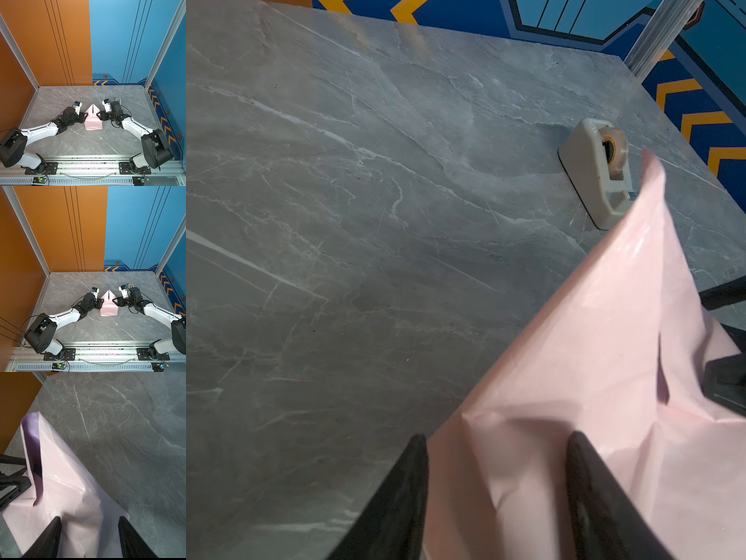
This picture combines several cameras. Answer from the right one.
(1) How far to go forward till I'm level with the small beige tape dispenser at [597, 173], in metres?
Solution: Around 0.293 metres forward.
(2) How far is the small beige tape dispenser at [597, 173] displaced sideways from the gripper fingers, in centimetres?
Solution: I'd say 11.2 centimetres to the right.
